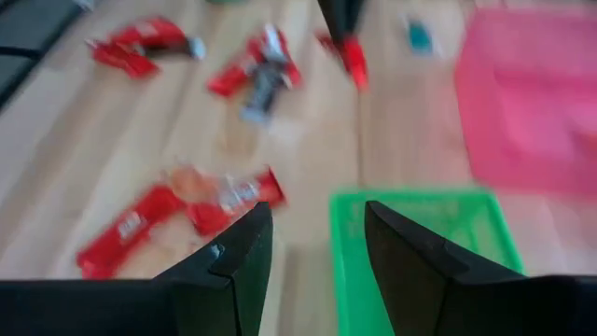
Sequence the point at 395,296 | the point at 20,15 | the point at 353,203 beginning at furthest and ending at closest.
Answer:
1. the point at 20,15
2. the point at 353,203
3. the point at 395,296

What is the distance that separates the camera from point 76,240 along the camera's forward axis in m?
0.245

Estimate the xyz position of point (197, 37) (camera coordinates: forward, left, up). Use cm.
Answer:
(38.3, 12.6, 16.3)

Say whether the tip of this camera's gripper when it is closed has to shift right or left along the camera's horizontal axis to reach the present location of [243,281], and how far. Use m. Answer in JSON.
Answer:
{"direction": "left", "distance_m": 0.022}

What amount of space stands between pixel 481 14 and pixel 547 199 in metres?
0.188

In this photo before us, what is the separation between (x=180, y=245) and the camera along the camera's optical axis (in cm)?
24.2

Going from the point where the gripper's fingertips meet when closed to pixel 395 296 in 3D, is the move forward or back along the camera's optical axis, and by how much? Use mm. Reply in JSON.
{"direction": "back", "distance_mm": 27}

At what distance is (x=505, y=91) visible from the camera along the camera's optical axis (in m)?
0.332

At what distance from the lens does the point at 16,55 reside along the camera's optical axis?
0.368 m

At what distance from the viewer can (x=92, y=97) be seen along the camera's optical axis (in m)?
0.329

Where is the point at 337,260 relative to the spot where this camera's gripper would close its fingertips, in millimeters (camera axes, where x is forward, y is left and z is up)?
(72, -13, -38)

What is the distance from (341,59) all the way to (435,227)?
150 mm

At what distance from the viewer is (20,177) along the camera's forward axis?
0.275 m

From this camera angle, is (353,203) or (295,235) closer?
(353,203)

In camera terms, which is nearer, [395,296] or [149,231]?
[395,296]

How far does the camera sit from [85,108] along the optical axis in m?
0.321

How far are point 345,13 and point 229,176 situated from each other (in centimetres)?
16.7

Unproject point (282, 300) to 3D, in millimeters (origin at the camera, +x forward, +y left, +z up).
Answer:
(221, 11, -97)

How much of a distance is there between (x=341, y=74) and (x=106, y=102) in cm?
26.0

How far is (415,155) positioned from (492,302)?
25.5 cm

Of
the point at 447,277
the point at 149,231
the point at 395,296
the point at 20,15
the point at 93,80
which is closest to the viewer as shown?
the point at 447,277

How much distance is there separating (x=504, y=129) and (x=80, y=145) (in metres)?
0.374

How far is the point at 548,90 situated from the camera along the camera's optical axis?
33.3 cm

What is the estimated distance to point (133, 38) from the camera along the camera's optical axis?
352mm

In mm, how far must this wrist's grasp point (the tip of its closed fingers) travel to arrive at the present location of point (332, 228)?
86

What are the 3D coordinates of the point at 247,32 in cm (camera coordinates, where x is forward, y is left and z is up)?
(38.9, 6.3, 17.3)
